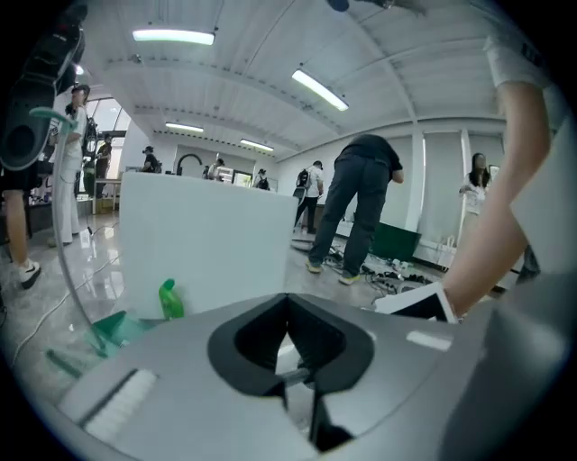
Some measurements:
Say the depth of the point at <228, 186>. In mm, please.
458 millimetres

Looking at this photo, what's the depth of the point at <183, 277> (mm)?
431 millimetres

Determine whether the point at <308, 158> is located at a distance greater than 3000 millimetres from the camera. Reply YES or NO.
YES

Looking at this photo, would you say the point at <362, 202> is nearer to the camera than the point at <316, 157>? Reply YES or NO.
YES

How much further from the lens than the point at <380, 189> is the point at <398, 203> (mm)?
1476 millimetres

